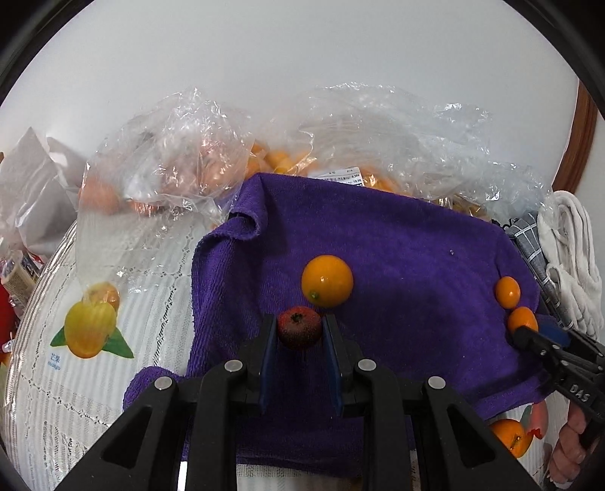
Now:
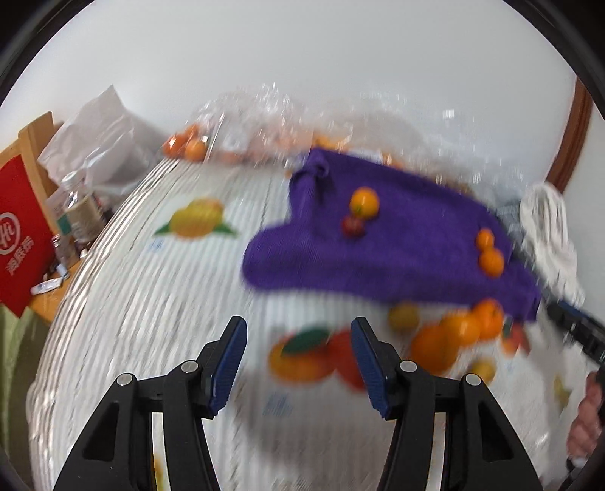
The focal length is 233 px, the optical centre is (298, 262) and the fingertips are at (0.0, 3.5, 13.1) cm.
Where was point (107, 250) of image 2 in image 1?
[21, 358]
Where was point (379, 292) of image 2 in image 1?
[334, 468]
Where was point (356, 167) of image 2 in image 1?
[321, 196]
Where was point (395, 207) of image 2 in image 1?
[383, 259]
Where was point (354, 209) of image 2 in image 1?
[309, 293]
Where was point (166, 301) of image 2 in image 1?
[69, 448]
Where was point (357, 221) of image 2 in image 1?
[306, 320]
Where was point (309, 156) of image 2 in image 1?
[239, 197]
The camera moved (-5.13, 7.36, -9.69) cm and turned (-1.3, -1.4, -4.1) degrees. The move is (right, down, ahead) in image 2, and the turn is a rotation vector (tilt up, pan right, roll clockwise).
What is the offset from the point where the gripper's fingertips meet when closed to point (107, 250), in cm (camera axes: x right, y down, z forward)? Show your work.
Same point in image 1: (21, 358)
Lens distortion: too large to triangulate
Depth ≈ 17.2 cm
Right of the camera ≈ -18.8 cm
Down from the camera ≈ -1.1 cm
From the fingertips = (right, down, depth) - fingertips = (-18.8, -1.1, 17.2) - (0.0, 3.5, 13.1) = (-18.8, -4.6, 4.1) cm
Between the fingers? no
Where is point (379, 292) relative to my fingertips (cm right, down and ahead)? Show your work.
Same point in image 1: (334, 468)
Lens distortion: too large to triangulate
Depth ≈ 17.6 cm
Right of the camera ≈ 6.4 cm
Down from the camera ≈ 2.4 cm
From the fingertips = (right, down, depth) - fingertips = (6.4, 2.4, 17.6) - (0.0, 3.5, 13.1) = (6.4, -1.1, 4.5) cm
Between the fingers? no
